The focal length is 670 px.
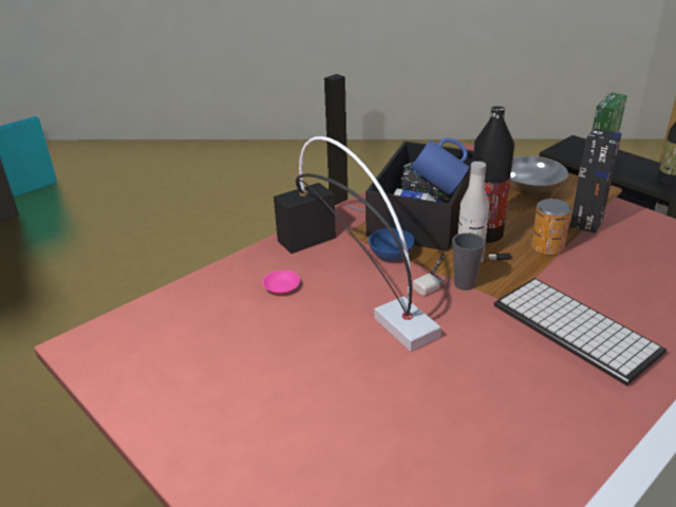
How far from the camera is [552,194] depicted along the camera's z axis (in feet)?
5.675

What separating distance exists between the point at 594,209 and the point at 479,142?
0.338 meters

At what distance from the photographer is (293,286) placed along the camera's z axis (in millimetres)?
1415

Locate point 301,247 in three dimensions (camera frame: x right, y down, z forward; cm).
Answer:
(-8.3, -1.3, 153.5)

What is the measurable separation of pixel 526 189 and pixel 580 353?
0.603 meters

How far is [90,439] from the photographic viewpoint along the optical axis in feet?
7.643

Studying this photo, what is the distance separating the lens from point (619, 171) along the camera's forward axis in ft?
7.771

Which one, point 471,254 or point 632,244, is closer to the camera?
point 471,254

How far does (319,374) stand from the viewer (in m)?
1.197

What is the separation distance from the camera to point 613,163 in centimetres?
149.3

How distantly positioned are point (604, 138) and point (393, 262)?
0.544 meters

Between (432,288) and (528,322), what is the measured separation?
209 mm

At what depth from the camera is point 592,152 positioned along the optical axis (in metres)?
1.474

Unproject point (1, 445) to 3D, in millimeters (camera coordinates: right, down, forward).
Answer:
(-1144, 653, 2325)

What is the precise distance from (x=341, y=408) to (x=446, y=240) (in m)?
0.533

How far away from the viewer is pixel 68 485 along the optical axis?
2.175 metres

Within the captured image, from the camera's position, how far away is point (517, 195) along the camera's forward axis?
5.676 feet

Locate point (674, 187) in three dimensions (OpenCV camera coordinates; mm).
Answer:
(1160, -228, 2258)

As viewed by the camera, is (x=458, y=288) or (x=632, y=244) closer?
(x=458, y=288)

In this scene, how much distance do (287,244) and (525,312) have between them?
0.549 meters
